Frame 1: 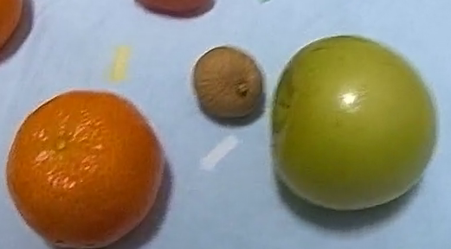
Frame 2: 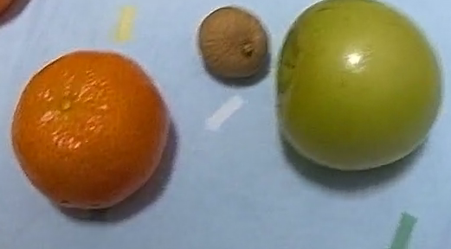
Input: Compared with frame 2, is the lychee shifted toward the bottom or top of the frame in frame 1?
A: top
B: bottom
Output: B
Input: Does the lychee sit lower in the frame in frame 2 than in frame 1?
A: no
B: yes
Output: A
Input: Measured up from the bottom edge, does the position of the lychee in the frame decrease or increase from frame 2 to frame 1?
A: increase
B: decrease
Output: B
